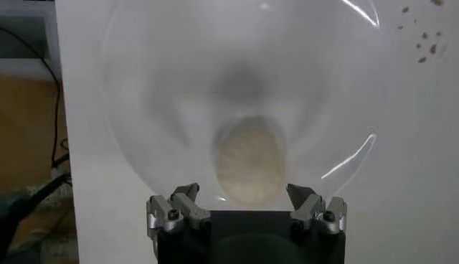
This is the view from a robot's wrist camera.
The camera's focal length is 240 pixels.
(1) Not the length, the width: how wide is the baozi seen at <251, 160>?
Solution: Looks like 8.5 cm.
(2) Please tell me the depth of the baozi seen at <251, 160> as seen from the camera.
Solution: 28.2 cm from the camera.
